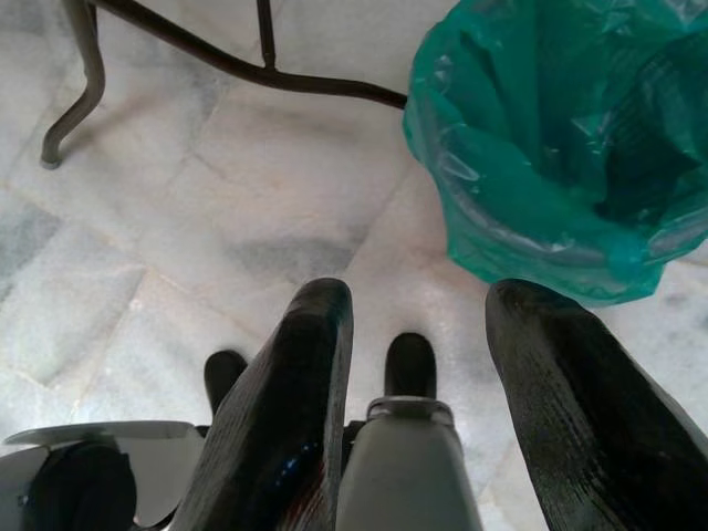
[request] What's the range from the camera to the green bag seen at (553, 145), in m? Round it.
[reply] Roughly 0.54 metres from the viewpoint.
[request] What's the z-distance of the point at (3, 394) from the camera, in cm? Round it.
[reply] Looks like 71 centimetres.
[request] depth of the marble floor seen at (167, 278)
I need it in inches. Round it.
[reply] Around 27 inches.
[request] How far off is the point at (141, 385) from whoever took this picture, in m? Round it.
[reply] Roughly 0.67 metres.
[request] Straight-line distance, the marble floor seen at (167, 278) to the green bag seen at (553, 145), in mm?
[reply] Somewhere around 581 millimetres.
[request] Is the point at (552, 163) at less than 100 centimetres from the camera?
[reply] yep
